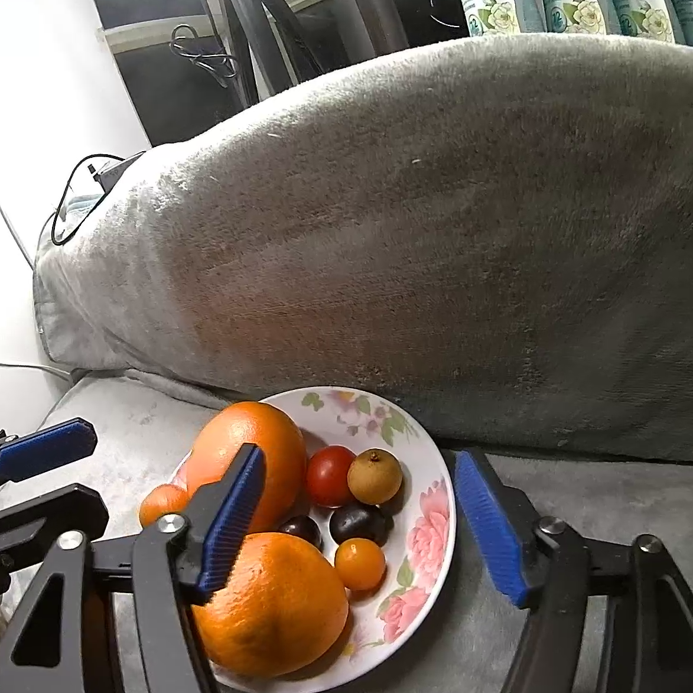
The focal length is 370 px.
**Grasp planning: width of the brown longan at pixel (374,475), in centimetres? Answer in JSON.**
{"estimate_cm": 3}

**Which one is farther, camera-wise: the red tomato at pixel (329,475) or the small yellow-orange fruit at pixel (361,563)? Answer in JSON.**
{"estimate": "red tomato"}

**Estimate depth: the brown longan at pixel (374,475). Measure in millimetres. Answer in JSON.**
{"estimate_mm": 162}

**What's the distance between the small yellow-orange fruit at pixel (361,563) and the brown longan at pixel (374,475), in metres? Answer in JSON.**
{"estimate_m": 0.04}

